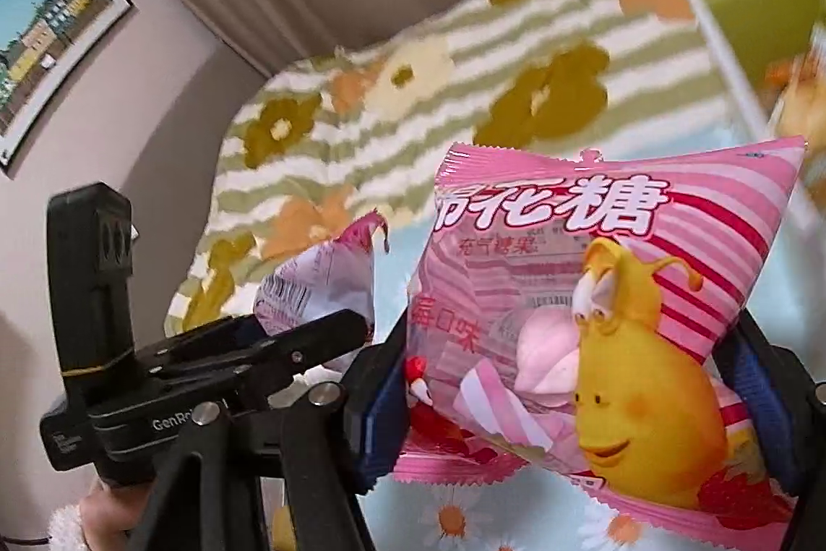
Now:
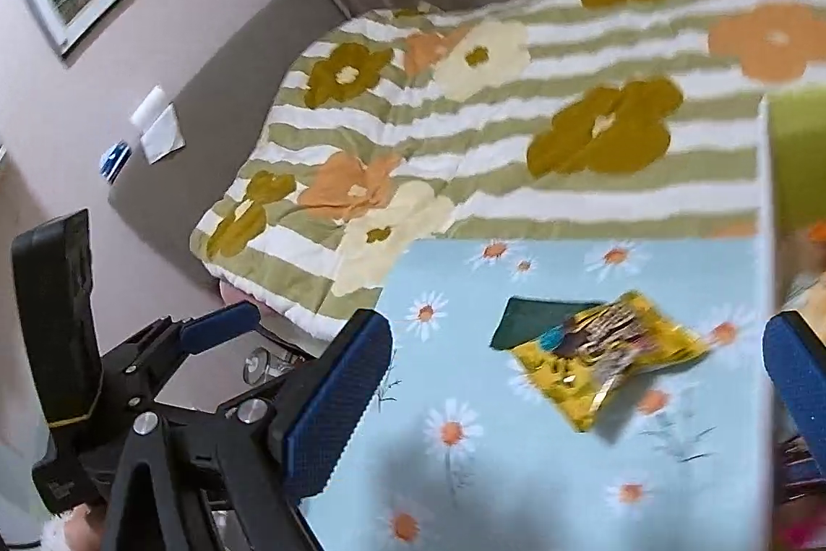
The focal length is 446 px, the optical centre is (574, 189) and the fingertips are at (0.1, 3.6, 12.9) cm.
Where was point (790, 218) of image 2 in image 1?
[750, 70]
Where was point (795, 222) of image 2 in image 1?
[754, 74]
